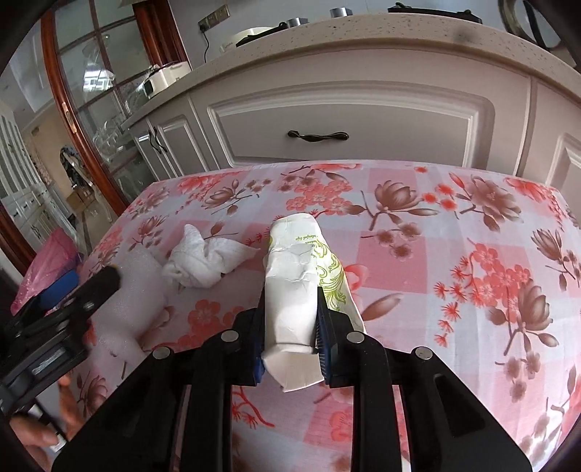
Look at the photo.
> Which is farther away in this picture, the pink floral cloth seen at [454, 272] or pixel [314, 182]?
Depth comparison of the pink floral cloth seen at [454, 272] and pixel [314, 182]: the farther is pixel [314, 182].
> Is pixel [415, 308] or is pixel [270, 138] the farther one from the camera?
For pixel [415, 308] versus pixel [270, 138], the deeper object is pixel [270, 138].
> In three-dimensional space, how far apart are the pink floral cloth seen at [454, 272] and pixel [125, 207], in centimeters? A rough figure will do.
The distance of the pink floral cloth seen at [454, 272] from pixel [125, 207] is about 154 cm.
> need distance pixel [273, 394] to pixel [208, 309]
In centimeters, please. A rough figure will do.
The segment joining pixel [273, 394] and pixel [208, 309] has a length of 9 cm.
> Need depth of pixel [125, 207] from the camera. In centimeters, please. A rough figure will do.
The estimated depth of pixel [125, 207] from the camera is 111 cm.
